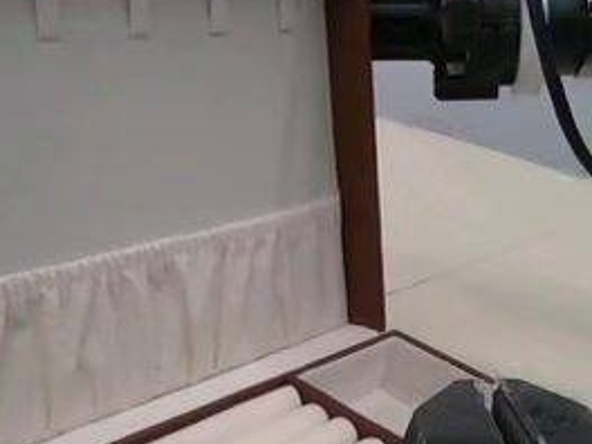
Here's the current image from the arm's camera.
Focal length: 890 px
More than 0.6 metres between the camera and the point at 283,104? Return a boolean. False
Please report the distance between the lens and the point at 281,317. Use m. Leave out the unit. 0.385
Distance of the point at 263,299 from the lens? Use m. Leave out the unit. 0.378
At what distance from the camera does the point at 227,207 appear? Use m. Leave out the unit. 0.361
Figure out the depth difference between the point at 299,344 and the closer point at 180,45
Use m. Leave out the unit. 0.054
What depth would a depth sensor at the camera report for the point at 155,328? Use m. Leave out the unit. 0.342
If you stretched a string from the point at 283,104 straight to the point at 155,328, how long would it be? Use m. Leave out the unit. 0.106
